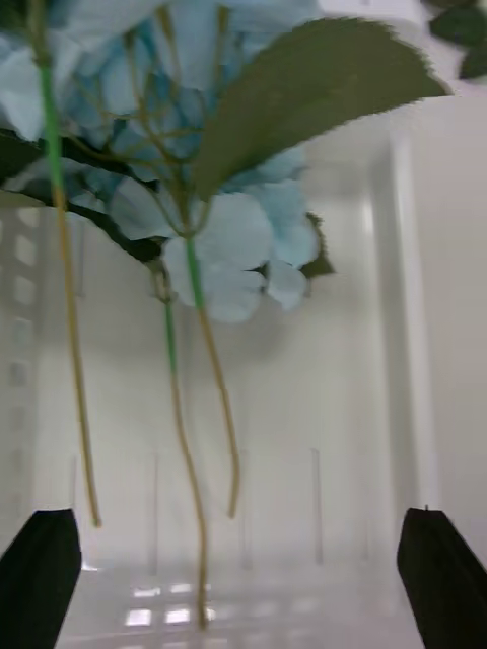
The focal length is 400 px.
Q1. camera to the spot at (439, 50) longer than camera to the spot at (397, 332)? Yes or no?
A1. Yes.

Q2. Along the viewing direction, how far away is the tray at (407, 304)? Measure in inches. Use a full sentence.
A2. Looking through the camera, the tray at (407, 304) is about 10.3 inches away.

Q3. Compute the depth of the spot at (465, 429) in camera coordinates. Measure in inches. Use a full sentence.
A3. The spot at (465, 429) lies at roughly 11.5 inches from the camera.

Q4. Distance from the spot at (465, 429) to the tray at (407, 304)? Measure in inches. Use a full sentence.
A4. The tray at (407, 304) and the spot at (465, 429) are 4.4 inches apart.

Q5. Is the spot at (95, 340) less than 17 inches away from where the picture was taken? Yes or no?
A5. Yes.

